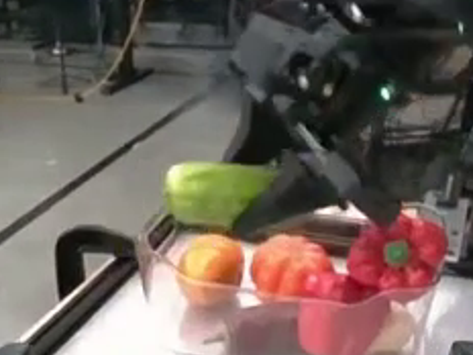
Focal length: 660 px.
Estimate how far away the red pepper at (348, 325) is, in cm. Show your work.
Actual size ≈ 6.9 cm
Opposite edges: (303, 302), (376, 339)
Size in pixels = √((376 - 303)² + (339 - 302)²) = 82 px
Distance from the camera = focal length × actual size / size in pixels = 660 × 6.9 / 82 = 55.5 cm
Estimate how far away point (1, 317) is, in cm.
216.9
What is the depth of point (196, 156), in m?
3.431
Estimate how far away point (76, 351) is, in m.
0.609
